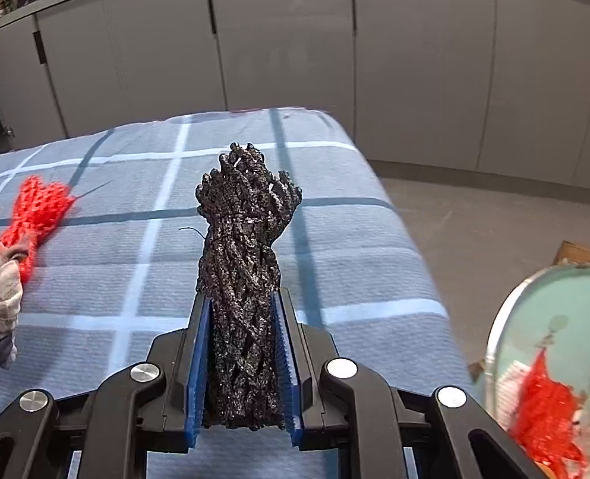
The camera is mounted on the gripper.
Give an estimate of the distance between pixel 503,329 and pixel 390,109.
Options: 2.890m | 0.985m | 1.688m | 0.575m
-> 0.985m
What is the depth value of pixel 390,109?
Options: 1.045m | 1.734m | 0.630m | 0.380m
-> 1.045m
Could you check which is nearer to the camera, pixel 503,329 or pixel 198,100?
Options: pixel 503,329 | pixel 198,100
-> pixel 503,329
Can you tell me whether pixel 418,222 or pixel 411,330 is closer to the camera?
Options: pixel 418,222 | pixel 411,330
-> pixel 411,330
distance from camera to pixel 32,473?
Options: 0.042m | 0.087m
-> 0.042m
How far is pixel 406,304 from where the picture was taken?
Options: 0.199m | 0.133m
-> 0.199m
